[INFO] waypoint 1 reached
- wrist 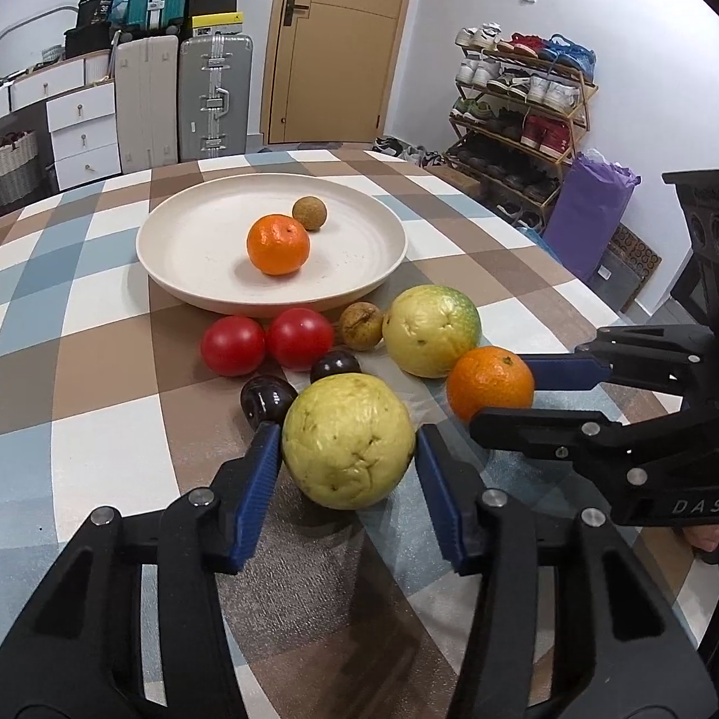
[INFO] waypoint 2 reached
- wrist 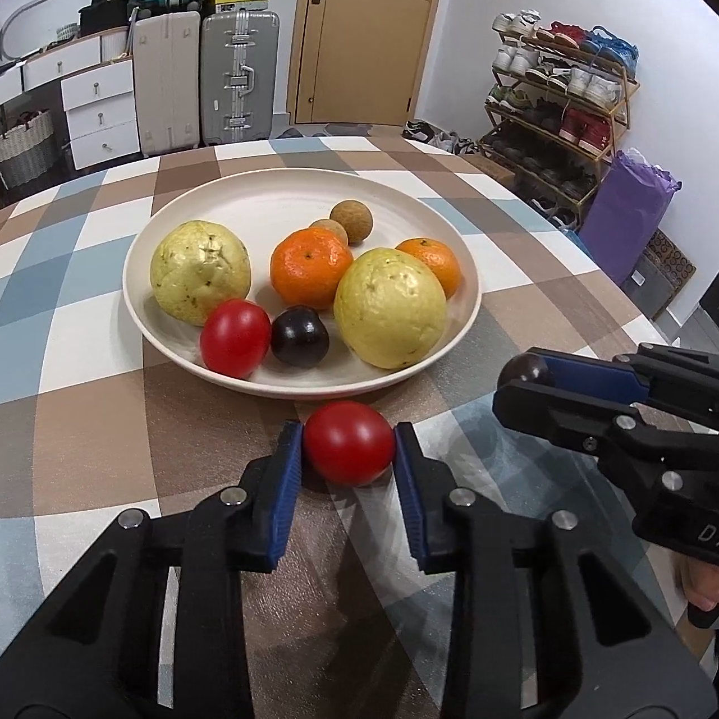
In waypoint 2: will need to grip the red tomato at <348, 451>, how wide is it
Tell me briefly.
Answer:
The red tomato at <348, 451> has a width of 3.0 cm.
